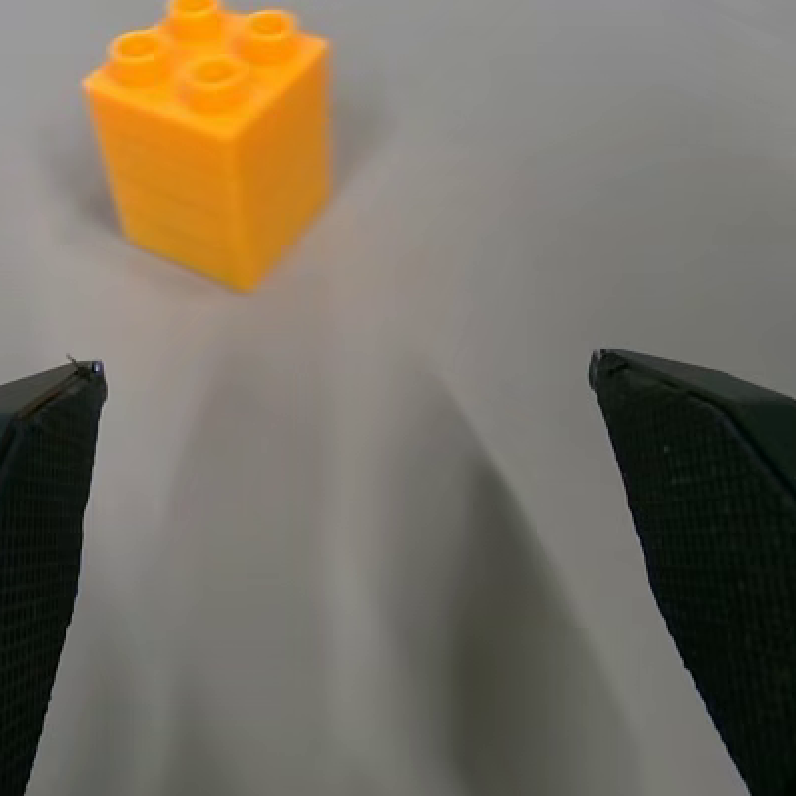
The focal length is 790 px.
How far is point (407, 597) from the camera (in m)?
0.12
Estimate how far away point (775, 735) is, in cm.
6.5
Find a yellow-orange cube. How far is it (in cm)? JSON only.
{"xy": [208, 100], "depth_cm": 13.1}
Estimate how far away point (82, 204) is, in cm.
17.1
